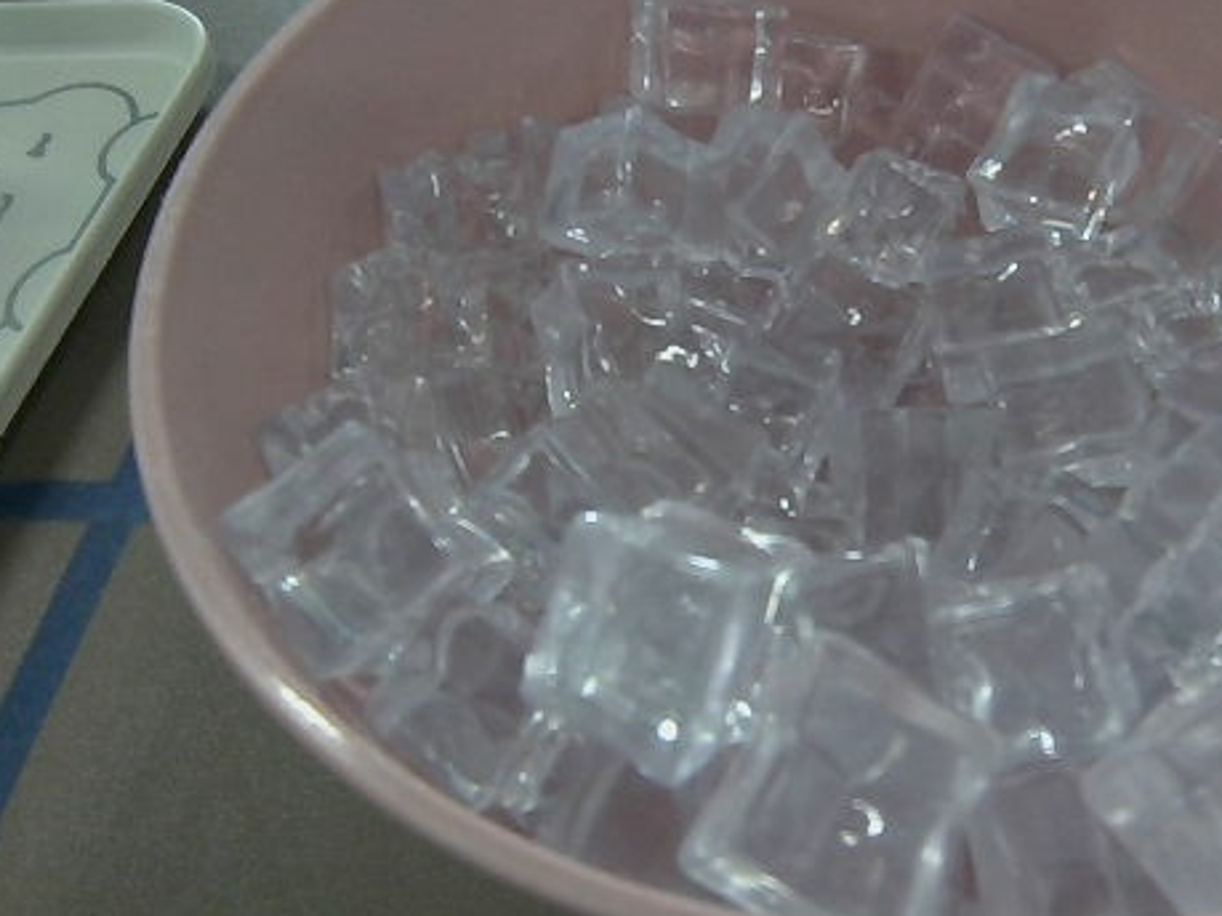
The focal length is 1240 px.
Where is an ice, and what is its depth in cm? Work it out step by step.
Location: (831, 821)
Edge pixels: (744, 749), (953, 853)
Size in pixels = sqrt((953 - 744)^2 + (853 - 749)^2) = 233 px
Physical size: about 2.2 cm
Depth = focal length * physical size / size in pixels = 1240 * 2.2 / 233 = 11.7 cm
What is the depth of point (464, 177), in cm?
20.6
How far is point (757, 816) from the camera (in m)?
0.117
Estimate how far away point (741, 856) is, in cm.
11.6
